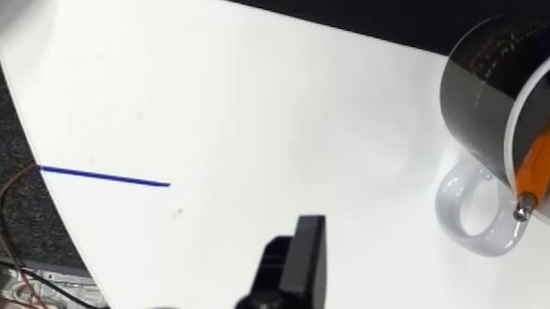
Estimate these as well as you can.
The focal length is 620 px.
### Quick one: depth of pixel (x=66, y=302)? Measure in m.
1.185

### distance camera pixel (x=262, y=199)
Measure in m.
0.353

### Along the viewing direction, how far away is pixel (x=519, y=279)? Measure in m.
0.376

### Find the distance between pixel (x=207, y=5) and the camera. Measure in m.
0.322

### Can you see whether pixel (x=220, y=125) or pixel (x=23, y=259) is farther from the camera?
pixel (x=23, y=259)

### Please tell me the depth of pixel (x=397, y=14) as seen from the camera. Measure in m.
0.324

